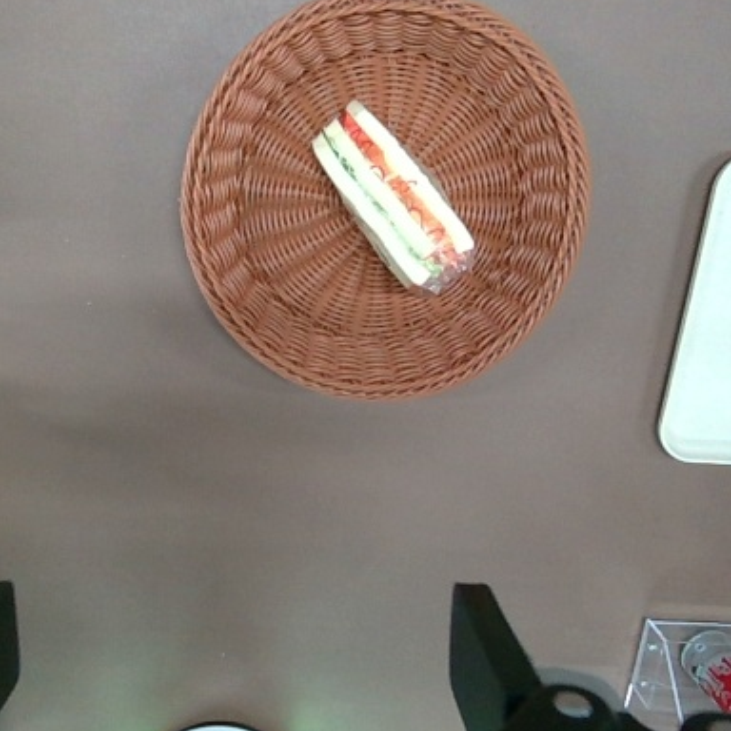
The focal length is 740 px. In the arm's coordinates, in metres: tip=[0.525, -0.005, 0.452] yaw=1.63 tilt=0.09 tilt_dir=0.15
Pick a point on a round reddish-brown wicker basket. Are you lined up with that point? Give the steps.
Round reddish-brown wicker basket: pixel (252, 273)
Where the gripper would land: (271, 284)
Error right in the image ≈ -0.014 m
Error up in the image ≈ 0.010 m
Image right, in the arm's axes = (cos(yaw), sin(yaw)) = (cos(1.63), sin(1.63)) = (-0.059, 0.998)
Image up, in the arm's axes = (-sin(yaw), cos(yaw)) = (-0.998, -0.059)
Move = error right × image right + error up × image up = -0.014 × (-0.059, 0.998) + 0.010 × (-0.998, -0.059) = (-0.009, -0.015) m
Goal = tip + move = (0.525, -0.005) + (-0.009, -0.015) = (0.516, -0.020) m
Length of the move = √((-0.009)² + (-0.015)²) = 0.017 m
Lined up (within 0.02 m)? 0.017 < 0.02, so yes
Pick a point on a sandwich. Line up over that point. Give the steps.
Sandwich: pixel (396, 197)
Where the gripper would land: (271, 284)
Error right in the image ≈ 0.086 m
Error up in the image ≈ 0.070 m
Image right, in the arm's axes = (cos(yaw), sin(yaw)) = (cos(1.63), sin(1.63)) = (-0.059, 0.998)
Image up, in the arm's axes = (-sin(yaw), cos(yaw)) = (-0.998, -0.059)
Move = error right × image right + error up × image up = 0.086 × (-0.059, 0.998) + 0.070 × (-0.998, -0.059) = (-0.075, 0.082) m
Goal = tip + move = (0.525, -0.005) + (-0.075, 0.082) = (0.450, 0.077) m
Length of the move = √((-0.075)² + 0.082²) = 0.111 m
Lined up already (within 0.02 m)? 0.111 ≥ 0.02, so no
